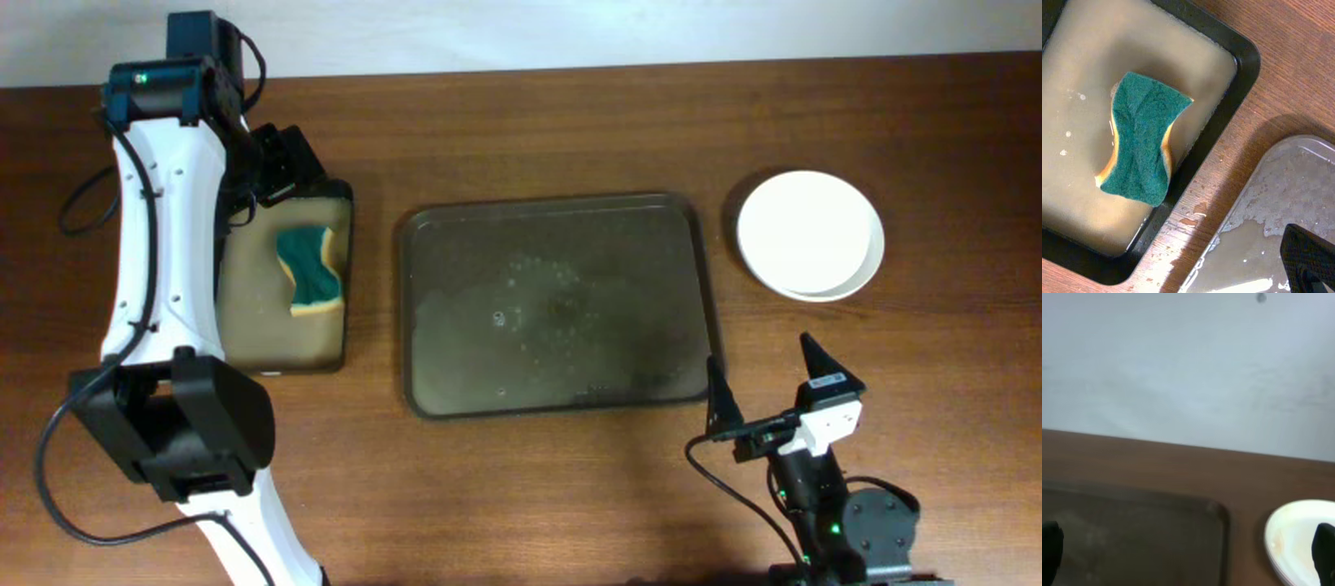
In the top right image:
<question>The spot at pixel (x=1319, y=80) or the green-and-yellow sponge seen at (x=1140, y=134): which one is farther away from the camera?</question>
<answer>The spot at pixel (x=1319, y=80), I'd say.</answer>
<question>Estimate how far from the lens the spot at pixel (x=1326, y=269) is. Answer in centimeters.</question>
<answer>Somewhere near 7.7 cm.</answer>
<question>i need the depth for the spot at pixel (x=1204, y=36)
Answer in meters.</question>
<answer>Maybe 0.258 m.</answer>
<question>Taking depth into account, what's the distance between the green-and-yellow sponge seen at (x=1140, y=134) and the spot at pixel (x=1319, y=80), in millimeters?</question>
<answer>~194 mm</answer>
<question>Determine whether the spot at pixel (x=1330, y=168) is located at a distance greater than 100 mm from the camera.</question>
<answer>Yes.</answer>
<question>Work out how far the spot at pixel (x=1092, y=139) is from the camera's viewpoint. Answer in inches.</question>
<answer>10.4 in.</answer>
